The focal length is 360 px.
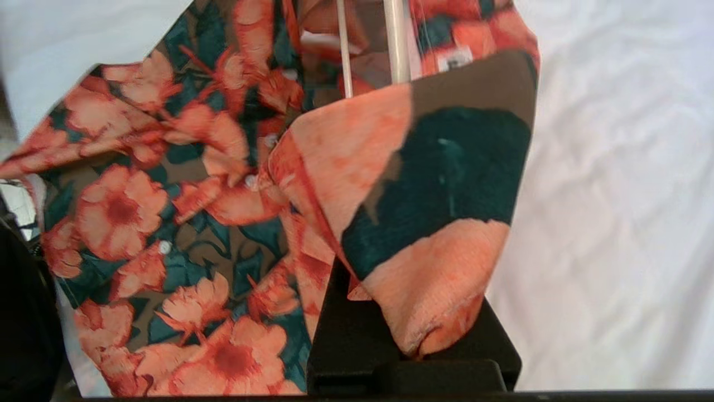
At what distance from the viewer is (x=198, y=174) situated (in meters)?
0.381

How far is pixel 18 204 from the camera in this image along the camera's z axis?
15.94 inches

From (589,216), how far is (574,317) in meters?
0.095

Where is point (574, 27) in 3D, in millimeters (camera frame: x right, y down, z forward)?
(239, -195, 391)

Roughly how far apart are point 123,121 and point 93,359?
249mm

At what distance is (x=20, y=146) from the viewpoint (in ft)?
1.299

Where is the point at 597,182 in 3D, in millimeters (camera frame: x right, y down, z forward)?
(231, -20, 342)

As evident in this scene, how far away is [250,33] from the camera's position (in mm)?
351

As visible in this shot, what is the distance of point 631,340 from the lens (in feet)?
0.988

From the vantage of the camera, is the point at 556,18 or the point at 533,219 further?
the point at 556,18

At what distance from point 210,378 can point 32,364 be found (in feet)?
0.622

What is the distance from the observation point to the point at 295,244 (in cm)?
34.9

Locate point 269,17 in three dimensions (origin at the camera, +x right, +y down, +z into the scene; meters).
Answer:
(-0.086, -0.181, 0.346)

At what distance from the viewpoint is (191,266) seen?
35.3cm

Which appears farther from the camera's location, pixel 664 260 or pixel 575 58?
pixel 575 58

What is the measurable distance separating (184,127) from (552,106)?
38.9 cm

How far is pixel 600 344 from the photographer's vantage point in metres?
0.304

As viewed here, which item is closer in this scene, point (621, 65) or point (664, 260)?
point (664, 260)

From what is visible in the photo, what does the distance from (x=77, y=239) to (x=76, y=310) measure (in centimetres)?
7.3

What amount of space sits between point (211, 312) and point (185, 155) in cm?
17.0

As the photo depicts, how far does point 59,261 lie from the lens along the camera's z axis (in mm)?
371
